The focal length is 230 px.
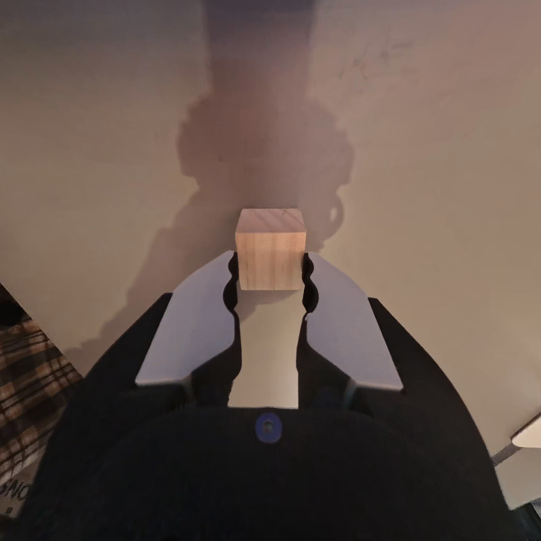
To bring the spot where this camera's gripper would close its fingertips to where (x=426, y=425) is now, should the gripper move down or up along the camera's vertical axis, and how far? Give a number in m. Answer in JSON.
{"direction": "down", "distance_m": 0.046}

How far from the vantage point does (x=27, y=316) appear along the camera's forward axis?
11.75 inches

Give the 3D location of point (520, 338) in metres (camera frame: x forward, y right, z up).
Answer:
(0.208, 0.229, -0.063)

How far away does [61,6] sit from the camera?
104 mm

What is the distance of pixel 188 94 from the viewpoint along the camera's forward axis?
120 mm

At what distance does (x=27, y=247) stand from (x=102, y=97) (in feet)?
0.450

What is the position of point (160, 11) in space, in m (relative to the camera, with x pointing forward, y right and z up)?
(0.104, -0.050, 0.118)

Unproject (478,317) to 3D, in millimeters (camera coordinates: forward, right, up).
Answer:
(197, 181, -41)

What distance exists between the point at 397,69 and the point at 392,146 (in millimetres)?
34

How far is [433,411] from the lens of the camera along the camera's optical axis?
0.185 ft

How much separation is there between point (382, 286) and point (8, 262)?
0.309 meters

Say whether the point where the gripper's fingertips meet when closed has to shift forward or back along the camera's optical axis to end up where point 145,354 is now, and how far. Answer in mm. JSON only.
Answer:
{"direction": "back", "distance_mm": 75}

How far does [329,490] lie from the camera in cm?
4.1

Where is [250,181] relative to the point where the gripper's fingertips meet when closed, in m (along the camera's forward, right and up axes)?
(0.000, -0.012, 0.047)

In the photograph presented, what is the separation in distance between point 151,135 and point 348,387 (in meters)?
0.159

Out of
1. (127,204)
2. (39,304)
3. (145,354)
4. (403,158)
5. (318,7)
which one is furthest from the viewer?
(39,304)

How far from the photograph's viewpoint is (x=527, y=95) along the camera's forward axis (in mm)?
114

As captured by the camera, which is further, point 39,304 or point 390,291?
point 39,304

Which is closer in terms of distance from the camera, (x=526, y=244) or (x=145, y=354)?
(x=145, y=354)

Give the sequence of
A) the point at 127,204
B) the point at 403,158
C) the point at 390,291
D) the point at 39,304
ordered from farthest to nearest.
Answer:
1. the point at 39,304
2. the point at 390,291
3. the point at 127,204
4. the point at 403,158

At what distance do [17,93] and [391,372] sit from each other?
22.1 cm

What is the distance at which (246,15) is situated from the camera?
10.3 cm

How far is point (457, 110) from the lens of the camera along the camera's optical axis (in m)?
0.119

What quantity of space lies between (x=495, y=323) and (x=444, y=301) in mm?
58

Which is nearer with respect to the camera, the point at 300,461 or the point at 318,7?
the point at 300,461

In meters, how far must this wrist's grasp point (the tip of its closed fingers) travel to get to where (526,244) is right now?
0.179

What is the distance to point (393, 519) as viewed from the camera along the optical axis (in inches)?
1.50
